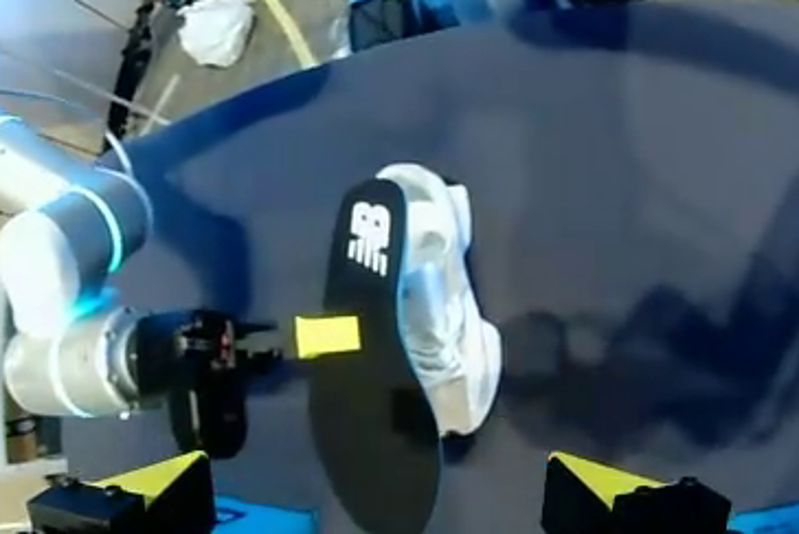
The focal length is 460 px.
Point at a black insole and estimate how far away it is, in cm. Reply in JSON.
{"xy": [372, 418], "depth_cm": 29.7}
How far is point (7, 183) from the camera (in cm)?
38.5
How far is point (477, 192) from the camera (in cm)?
52.7
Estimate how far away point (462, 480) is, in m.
0.49
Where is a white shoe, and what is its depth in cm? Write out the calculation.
Location: (451, 341)
Edges: (412, 165), (471, 431)
Size in pixels = √((471 − 412)² + (431 − 165)²) = 272 px
Actual size ≈ 27.1 cm
Depth = focal length × actual size / size in pixels = 460 × 27.1 / 272 = 45.8 cm
